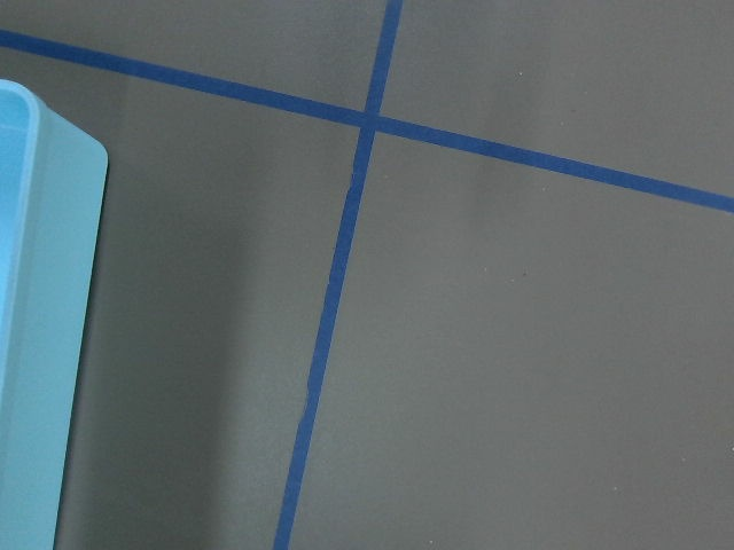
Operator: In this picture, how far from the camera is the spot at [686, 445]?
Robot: 39.5 cm
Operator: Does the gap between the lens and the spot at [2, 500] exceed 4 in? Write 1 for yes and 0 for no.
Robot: 1
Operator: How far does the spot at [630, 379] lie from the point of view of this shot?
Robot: 38.7 cm
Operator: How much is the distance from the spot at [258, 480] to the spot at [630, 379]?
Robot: 27.6 cm
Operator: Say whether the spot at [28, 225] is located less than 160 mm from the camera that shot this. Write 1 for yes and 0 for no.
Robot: 0
